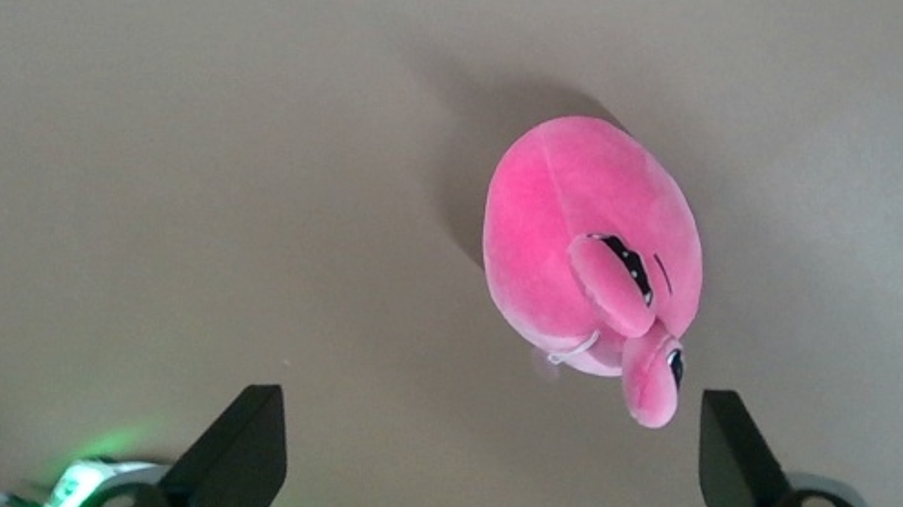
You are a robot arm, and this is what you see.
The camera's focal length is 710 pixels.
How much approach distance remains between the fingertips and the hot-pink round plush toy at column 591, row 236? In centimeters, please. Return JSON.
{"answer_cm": 24.5}

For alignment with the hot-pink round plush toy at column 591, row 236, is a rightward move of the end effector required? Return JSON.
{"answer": true}

